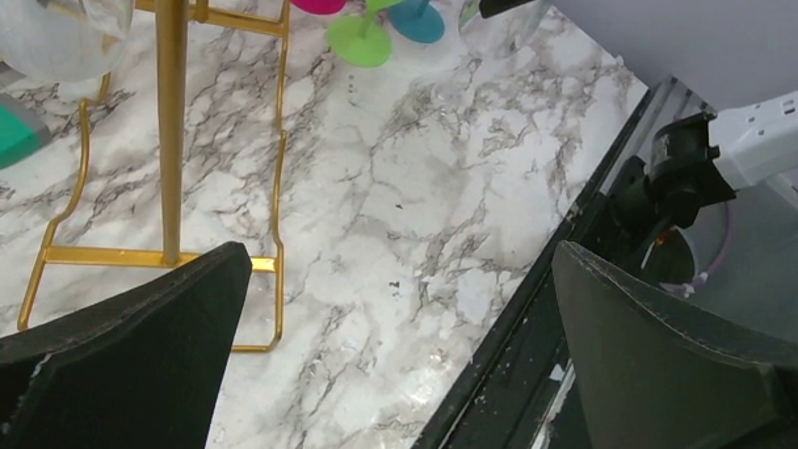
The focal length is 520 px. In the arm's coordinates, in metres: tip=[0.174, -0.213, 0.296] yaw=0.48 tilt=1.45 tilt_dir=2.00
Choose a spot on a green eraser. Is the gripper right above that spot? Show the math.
Green eraser: pixel (24, 133)
Spot straight below the gripper: (273, 411)
Offset right in the picture ~ -0.213 m
Offset up in the picture ~ 0.175 m
Picture right, in the arm's axes = (cos(yaw), sin(yaw)) = (cos(0.48), sin(0.48)) = (0.887, 0.462)
Picture up, in the arm's axes = (-sin(yaw), cos(yaw)) = (-0.462, 0.887)
Move = offset right * picture right + offset up * picture up = -0.213 * (0.887, 0.462) + 0.175 * (-0.462, 0.887) = (-0.270, 0.057) m
Goal = tip + move = (0.174, -0.213) + (-0.270, 0.057) = (-0.096, -0.156) m
Length of the move = sqrt((-0.270)**2 + 0.057**2) = 0.276 m
Lined up (within 0.02 m)? 0.276 >= 0.02, so no
